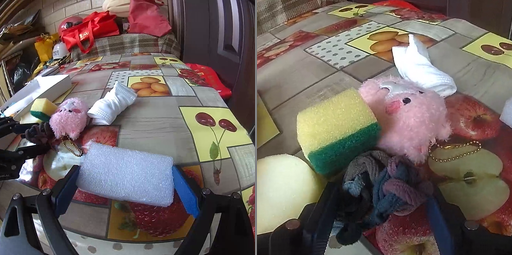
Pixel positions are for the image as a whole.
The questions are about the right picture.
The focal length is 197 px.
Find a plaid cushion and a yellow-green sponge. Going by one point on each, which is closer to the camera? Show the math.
Plaid cushion: at (281, 8), depth ≈ 51.3 cm
Yellow-green sponge: at (339, 130), depth ≈ 9.7 cm
Compare the depths: 9.7 < 51.3
Closer to the camera: yellow-green sponge
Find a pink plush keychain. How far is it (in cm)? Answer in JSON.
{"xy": [412, 117], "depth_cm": 12.0}
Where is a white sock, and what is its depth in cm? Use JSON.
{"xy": [421, 66], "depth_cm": 17.3}
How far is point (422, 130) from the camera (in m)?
0.12
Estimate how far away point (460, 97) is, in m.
0.18
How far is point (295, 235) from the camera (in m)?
0.07
